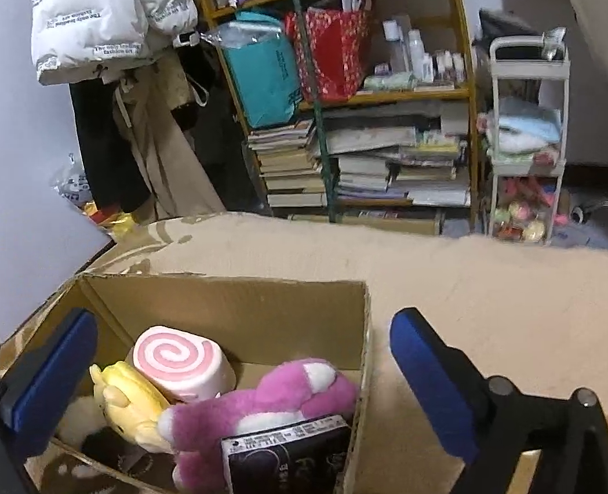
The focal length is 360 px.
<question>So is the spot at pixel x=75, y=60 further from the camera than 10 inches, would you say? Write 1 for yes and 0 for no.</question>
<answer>1</answer>
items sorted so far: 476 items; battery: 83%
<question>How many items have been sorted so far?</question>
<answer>So far, 476 items have been sorted.</answer>
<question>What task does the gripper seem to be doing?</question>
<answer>Handling items in a cardboard box</answer>
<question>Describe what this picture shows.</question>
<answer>A gripper with blue pads is held over an open cardboard box of soft toys and a black packet on a beige cover, with cluttered shelves and a white cart in the background.</answer>
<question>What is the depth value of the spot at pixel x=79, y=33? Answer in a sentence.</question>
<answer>Relative to the camera, the spot at pixel x=79, y=33 sits at a depth of 22.3 inches.</answer>
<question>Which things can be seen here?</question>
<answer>There is a cardboard box with a pink-purple plush, a yellow toy, a pink and white swirl item and a black packet, plus gripper fingers, shelves with books and bags, hanging clothes and a white cart.</answer>
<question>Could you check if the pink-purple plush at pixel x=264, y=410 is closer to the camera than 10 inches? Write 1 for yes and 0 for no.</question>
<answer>1</answer>
